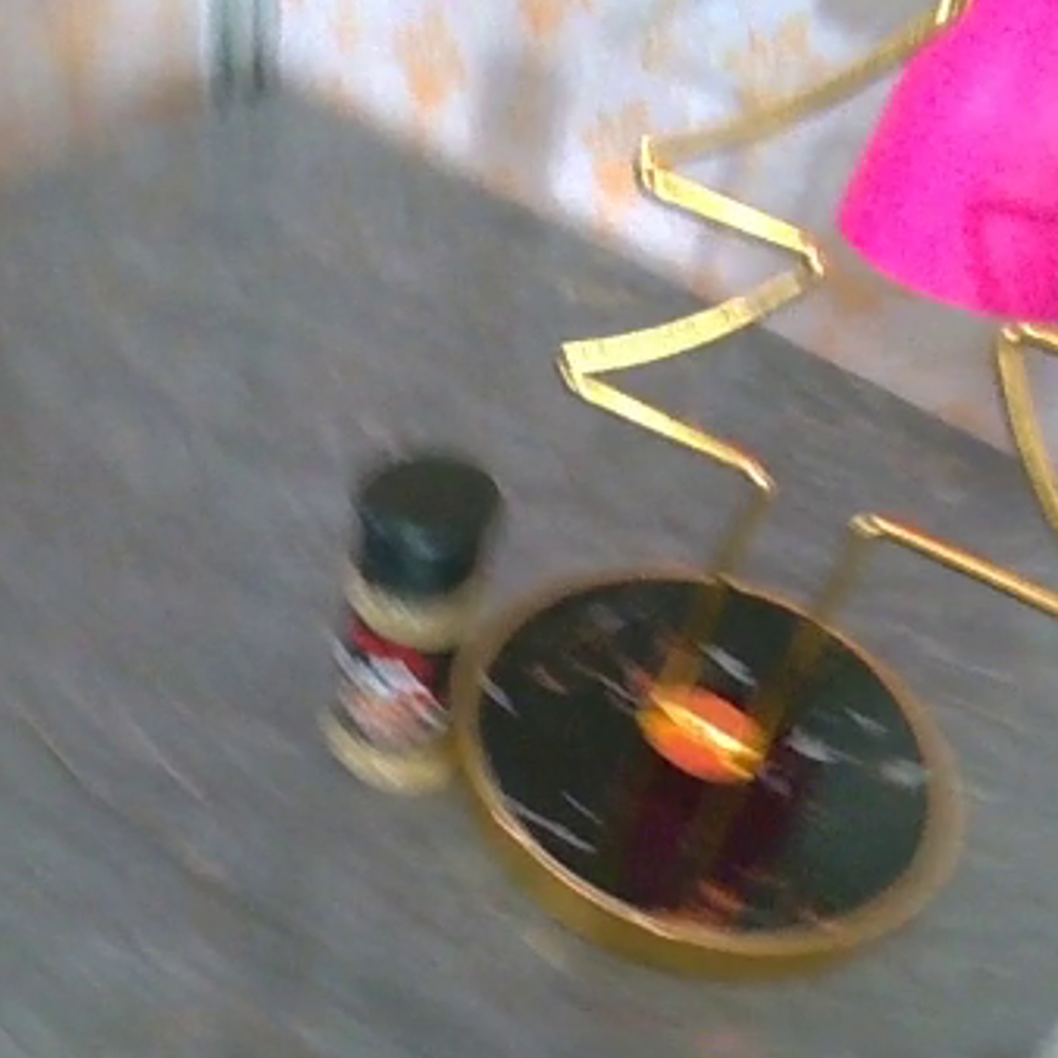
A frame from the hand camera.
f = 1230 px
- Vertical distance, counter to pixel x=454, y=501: 103 mm
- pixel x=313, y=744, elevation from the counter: 0 mm
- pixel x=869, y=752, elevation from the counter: 20 mm
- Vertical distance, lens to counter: 311 mm
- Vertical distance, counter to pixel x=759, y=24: 118 mm
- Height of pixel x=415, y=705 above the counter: 38 mm
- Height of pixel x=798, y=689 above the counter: 20 mm
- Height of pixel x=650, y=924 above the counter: 20 mm
